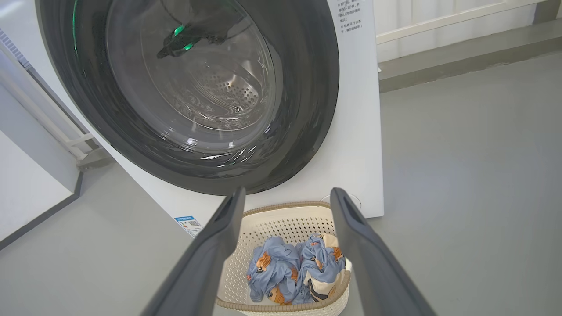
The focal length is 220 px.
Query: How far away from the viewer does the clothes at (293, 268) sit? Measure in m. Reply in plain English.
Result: The depth of the clothes at (293, 268) is 0.444 meters.
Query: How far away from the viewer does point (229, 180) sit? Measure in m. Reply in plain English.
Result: The depth of point (229, 180) is 0.447 meters.
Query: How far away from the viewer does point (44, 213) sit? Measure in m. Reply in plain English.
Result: The depth of point (44, 213) is 1.224 meters.
